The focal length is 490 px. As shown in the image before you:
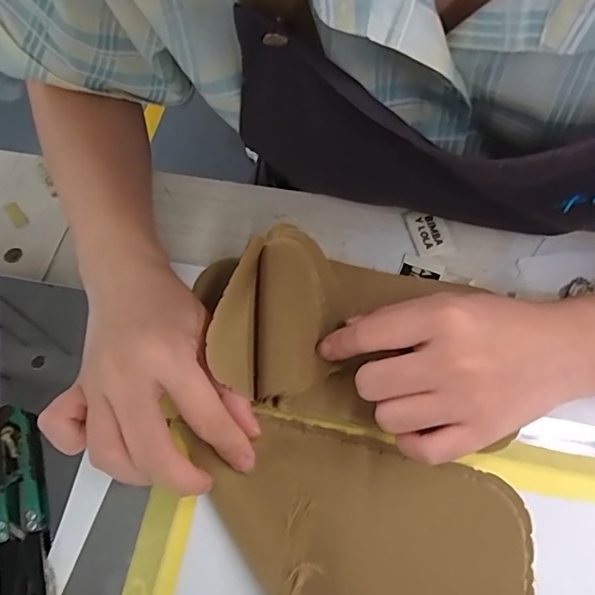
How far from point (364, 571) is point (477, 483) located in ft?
0.240

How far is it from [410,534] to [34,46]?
13.52 inches

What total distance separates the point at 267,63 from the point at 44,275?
0.681 feet

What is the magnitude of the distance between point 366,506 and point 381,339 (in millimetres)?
85

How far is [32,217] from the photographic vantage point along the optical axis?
0.359 metres

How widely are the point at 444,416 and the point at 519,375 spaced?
4.0 centimetres

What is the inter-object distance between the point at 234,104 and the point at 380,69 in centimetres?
8.3

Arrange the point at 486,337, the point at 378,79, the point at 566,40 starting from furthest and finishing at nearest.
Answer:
the point at 378,79 > the point at 486,337 > the point at 566,40

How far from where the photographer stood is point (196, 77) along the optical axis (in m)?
0.261

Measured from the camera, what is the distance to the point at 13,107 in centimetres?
166.5

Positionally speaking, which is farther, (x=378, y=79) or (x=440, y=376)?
(x=378, y=79)

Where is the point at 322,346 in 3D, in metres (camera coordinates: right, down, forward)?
(0.013, 0.027, 0.272)

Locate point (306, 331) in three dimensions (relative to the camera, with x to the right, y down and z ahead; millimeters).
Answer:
(5, 19, 278)

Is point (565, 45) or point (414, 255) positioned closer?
point (565, 45)

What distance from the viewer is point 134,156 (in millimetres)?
323

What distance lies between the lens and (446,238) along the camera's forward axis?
0.343 meters

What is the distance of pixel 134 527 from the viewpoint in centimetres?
24.5

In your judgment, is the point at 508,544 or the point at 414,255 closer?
the point at 508,544

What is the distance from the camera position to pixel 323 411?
0.850 feet

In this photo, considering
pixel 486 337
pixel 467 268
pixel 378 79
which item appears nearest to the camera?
pixel 486 337

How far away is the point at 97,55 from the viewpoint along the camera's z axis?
0.284 meters

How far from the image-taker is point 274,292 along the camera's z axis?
0.922ft

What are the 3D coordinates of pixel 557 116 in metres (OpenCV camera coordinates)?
(0.123, -0.085, 0.237)
